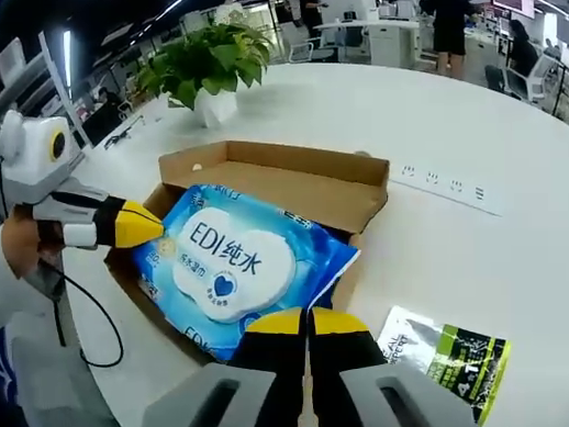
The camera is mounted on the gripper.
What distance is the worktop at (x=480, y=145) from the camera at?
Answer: Approximately 320 mm.
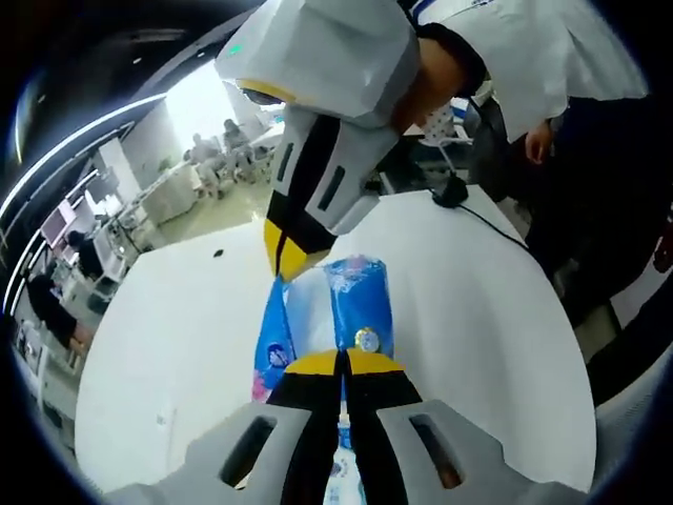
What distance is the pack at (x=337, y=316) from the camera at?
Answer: Approximately 131 mm.
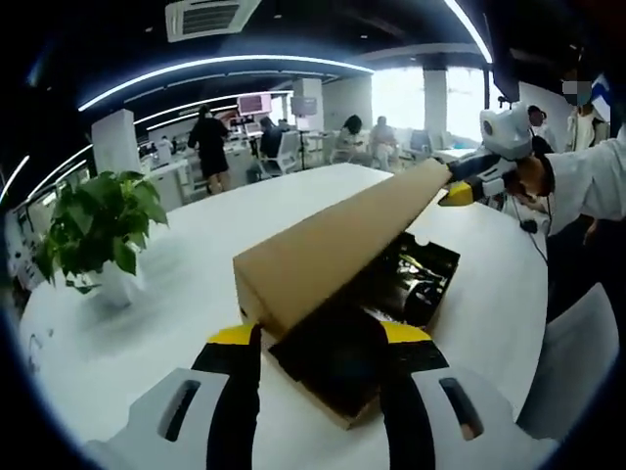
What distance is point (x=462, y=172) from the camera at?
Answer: Approximately 255 mm.
